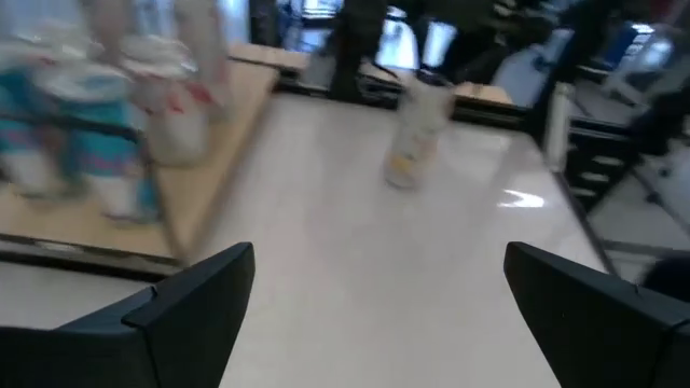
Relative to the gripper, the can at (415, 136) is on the right.
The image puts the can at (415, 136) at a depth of 44.6 centimetres.
